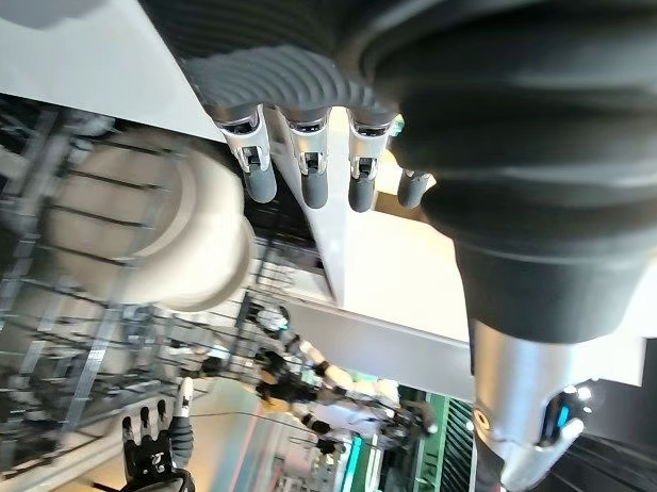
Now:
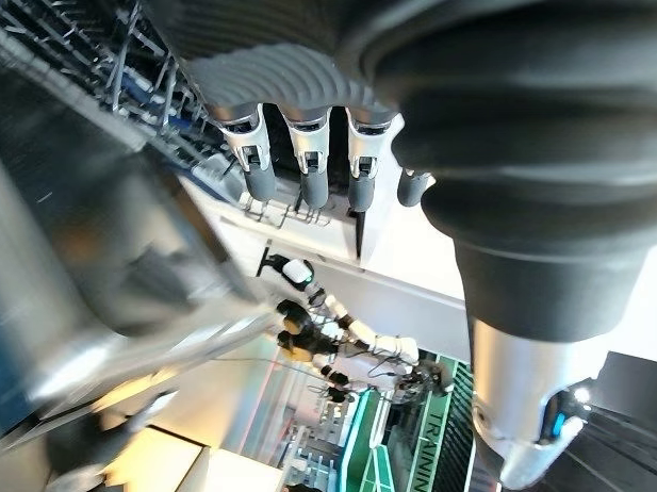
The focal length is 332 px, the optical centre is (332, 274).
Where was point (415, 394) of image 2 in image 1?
[400, 438]
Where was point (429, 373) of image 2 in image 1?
[412, 415]
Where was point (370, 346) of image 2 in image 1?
[348, 392]
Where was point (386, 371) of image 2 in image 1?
[366, 416]
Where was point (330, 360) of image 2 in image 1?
[310, 409]
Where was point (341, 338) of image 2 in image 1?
[319, 384]
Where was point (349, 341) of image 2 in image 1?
[327, 387]
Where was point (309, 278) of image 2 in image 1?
[284, 325]
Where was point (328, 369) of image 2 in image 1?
[309, 418]
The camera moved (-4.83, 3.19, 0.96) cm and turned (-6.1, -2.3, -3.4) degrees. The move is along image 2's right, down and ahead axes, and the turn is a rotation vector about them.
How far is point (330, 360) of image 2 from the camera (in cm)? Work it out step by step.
In image 1: (310, 409)
Lens distortion: small
With the camera's turn undone = (310, 409) rotated by (6.1, 2.3, 3.4) degrees = (317, 368)
Parallax in x = 317 - 330 = -13 px
Pixels from centre = 317 - 332 = -15 px
Depth = (focal length · move right - pixels from centre · move ahead) / parallax = (332 · (-4.83) - (-15) · 0.96) / (-13) = (-1603.56 - (-14.4)) / (-13) = -1589.16 / (-13) = 122.2 cm
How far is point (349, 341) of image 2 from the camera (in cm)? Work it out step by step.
In image 1: (327, 387)
Lens distortion: small
With the camera's turn undone = (327, 387) rotated by (6.1, 2.3, 3.4) degrees = (335, 349)
Parallax in x = 335 - 349 = -14 px
Pixels from centre = 335 - 332 = 3 px
Depth = (focal length · move right - pixels from centre · move ahead) / parallax = (332 · (-4.83) - 3 · 0.96) / (-14) = (-1603.56 - 2.88) / (-14) = -1606.44 / (-14) = 114.7 cm
